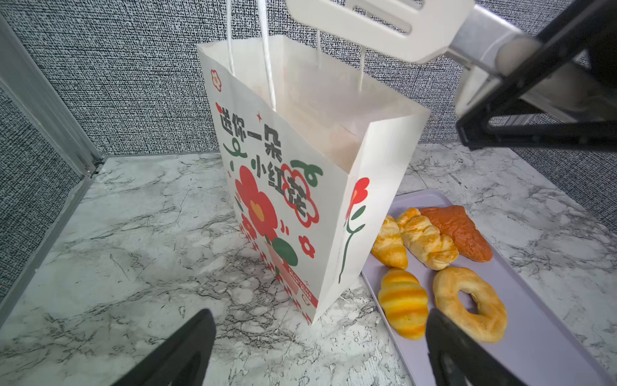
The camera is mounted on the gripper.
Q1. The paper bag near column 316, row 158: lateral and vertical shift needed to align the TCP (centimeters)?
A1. 0.1 cm to the right and 4.6 cm up

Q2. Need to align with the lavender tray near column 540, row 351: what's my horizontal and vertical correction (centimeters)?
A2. 32.7 cm to the right and 24.0 cm down

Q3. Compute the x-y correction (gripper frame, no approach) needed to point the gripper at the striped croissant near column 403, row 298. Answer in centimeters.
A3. 12.0 cm to the right and 15.9 cm down

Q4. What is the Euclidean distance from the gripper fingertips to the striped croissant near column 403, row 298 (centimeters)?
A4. 24.5 cm

